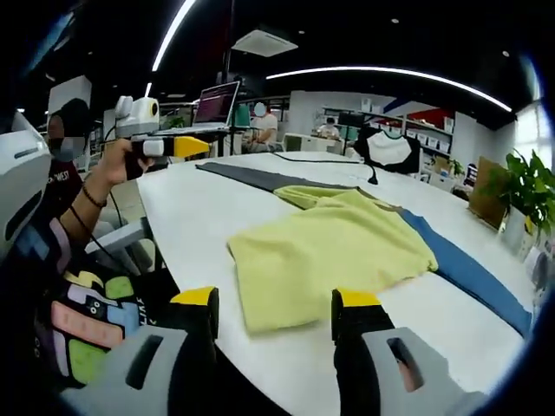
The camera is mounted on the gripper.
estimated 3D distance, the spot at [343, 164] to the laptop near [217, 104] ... 28.0 inches
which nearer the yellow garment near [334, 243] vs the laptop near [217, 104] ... The yellow garment
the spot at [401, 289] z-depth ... 5.8 inches
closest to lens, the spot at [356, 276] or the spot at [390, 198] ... The spot at [356, 276]
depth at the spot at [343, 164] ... 32.7 inches
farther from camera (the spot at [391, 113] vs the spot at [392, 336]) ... The spot at [391, 113]
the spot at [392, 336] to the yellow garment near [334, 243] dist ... 5.7 inches
